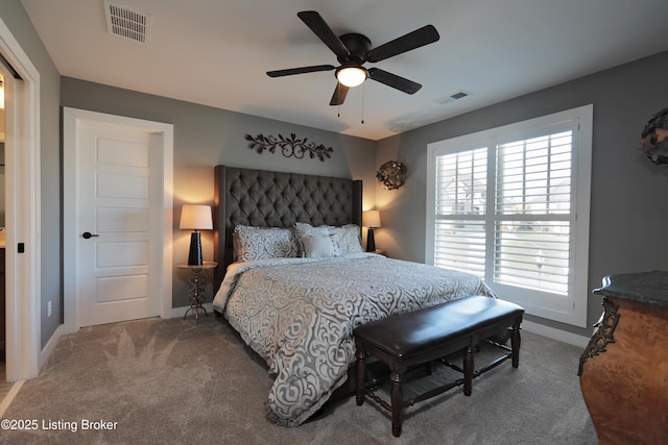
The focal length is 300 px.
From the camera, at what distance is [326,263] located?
3.21m

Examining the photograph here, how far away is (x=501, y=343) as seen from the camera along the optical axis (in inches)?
107

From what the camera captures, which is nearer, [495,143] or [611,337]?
[611,337]

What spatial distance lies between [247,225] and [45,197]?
1.84 metres

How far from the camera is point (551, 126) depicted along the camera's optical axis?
3051mm

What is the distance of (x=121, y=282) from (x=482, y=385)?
3665 millimetres

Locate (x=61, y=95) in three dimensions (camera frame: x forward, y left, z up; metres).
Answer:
(2.94, 2.66, 1.24)

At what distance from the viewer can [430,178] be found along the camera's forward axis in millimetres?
4266

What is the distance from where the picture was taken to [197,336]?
9.85 feet

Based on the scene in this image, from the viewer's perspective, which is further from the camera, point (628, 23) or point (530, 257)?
point (530, 257)

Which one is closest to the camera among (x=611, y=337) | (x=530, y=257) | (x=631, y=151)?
(x=611, y=337)

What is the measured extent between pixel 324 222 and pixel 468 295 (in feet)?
7.54

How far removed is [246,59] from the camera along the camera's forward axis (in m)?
2.61

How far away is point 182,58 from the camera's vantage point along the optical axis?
8.55ft

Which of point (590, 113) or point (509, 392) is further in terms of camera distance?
point (590, 113)

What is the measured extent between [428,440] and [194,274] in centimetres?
293

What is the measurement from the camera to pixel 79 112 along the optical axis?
299 centimetres

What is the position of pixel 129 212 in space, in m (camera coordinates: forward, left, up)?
(3.38, 2.28, 0.12)

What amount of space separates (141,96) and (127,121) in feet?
1.08

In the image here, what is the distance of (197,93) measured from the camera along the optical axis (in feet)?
10.9

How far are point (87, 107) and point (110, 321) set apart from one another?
2256 millimetres

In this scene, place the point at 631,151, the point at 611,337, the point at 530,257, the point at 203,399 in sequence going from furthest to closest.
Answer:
1. the point at 530,257
2. the point at 631,151
3. the point at 203,399
4. the point at 611,337

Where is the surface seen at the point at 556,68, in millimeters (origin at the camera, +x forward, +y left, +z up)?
(2689, -1982, 1374)
